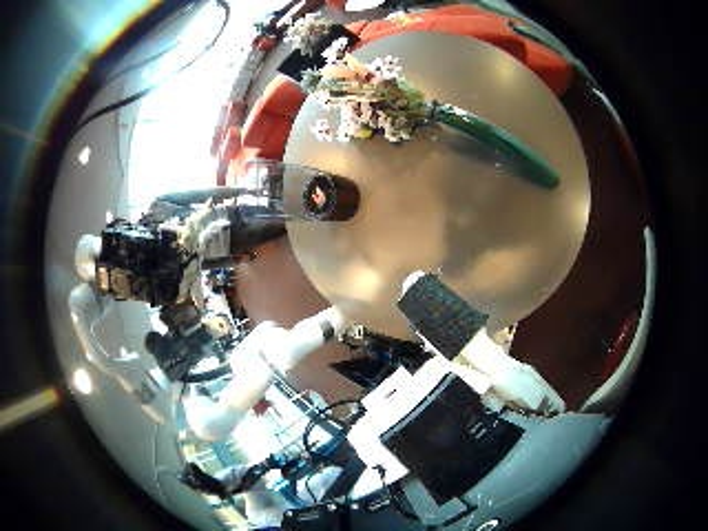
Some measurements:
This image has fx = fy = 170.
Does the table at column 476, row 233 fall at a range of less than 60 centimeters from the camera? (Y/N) Y.
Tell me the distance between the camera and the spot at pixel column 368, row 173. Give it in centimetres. 37.3 centimeters.
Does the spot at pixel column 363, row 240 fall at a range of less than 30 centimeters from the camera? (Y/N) N.
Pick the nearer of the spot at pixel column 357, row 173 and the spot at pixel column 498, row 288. The spot at pixel column 498, row 288.
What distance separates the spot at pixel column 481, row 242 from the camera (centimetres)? 25.1 centimeters.
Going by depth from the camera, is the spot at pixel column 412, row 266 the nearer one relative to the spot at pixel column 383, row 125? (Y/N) N.
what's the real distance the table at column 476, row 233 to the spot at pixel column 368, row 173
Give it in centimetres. 27.2 centimeters.
